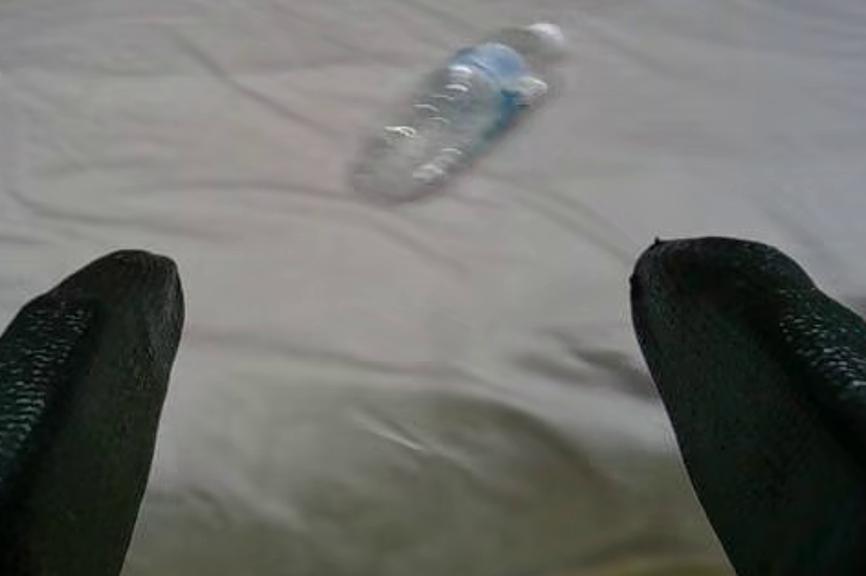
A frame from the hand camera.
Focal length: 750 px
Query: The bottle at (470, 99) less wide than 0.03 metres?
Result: No
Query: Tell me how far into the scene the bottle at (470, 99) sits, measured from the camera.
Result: Maybe 48.3 centimetres.
